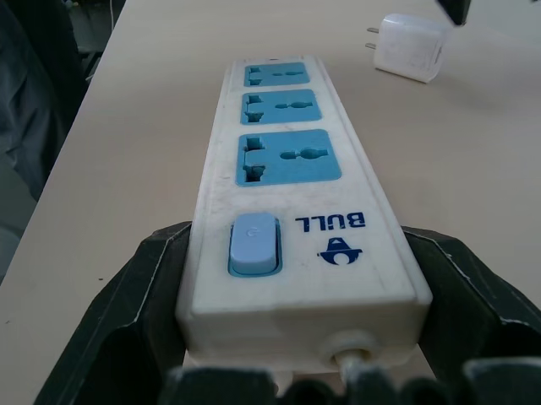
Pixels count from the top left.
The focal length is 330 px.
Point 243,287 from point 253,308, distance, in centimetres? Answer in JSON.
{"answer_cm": 0.5}
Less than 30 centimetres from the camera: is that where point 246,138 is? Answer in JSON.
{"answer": true}
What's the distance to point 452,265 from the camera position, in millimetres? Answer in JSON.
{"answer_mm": 67}
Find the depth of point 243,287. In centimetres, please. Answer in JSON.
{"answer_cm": 7.1}
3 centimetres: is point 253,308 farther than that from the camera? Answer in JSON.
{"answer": true}
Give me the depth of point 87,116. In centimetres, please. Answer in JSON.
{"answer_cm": 22.0}
